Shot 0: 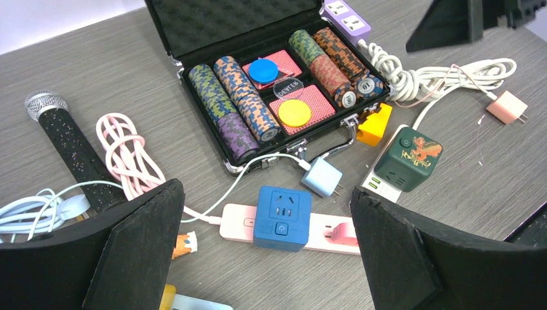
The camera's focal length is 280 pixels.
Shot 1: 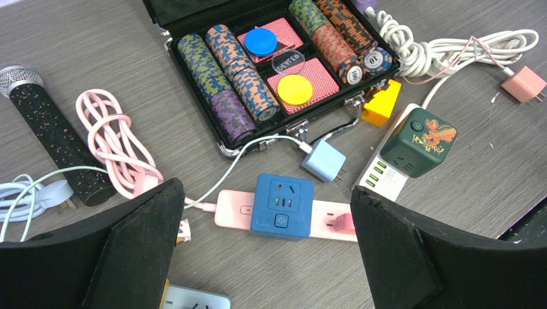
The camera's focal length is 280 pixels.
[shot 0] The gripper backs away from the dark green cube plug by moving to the left.
